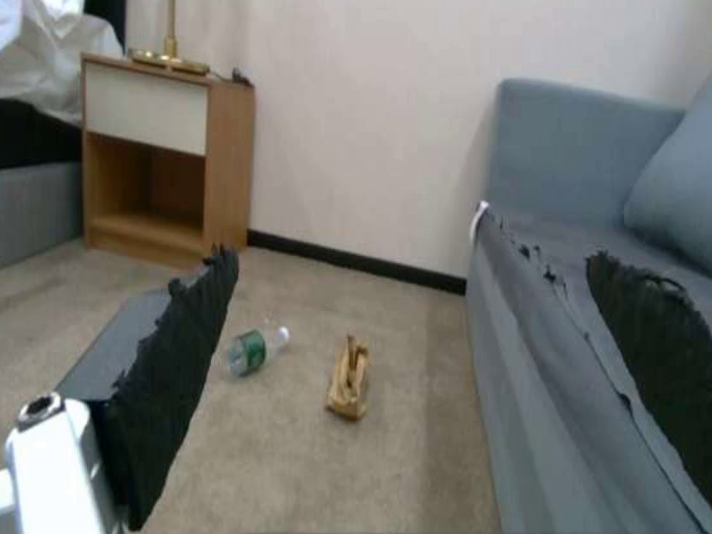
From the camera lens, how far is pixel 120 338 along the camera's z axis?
0.081m

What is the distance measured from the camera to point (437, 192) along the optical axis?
1.470m

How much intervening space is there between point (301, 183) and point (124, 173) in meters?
0.590

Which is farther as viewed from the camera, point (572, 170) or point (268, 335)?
point (572, 170)

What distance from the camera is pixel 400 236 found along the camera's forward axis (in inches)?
59.85

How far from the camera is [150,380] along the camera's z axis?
0.077 m

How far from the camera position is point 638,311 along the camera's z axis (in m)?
0.097

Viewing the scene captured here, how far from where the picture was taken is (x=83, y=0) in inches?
52.60

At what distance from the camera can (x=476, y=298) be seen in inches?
41.27

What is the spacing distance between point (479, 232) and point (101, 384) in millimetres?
1093

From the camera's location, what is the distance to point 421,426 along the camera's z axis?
0.859 meters

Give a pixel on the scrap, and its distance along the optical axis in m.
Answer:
(347, 377), 0.895 m

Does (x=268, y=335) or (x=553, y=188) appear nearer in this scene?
(x=268, y=335)

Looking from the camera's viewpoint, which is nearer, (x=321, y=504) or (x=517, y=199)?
(x=321, y=504)

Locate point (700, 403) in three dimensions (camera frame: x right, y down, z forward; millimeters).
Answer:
(69, 21, 81)

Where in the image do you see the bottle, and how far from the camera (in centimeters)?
(256,351), 90.7 centimeters

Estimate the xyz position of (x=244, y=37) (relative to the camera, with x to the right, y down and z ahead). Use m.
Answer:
(-0.392, -0.608, 1.500)

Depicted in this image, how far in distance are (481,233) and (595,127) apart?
0.483 meters

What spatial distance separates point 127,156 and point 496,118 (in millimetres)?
1228
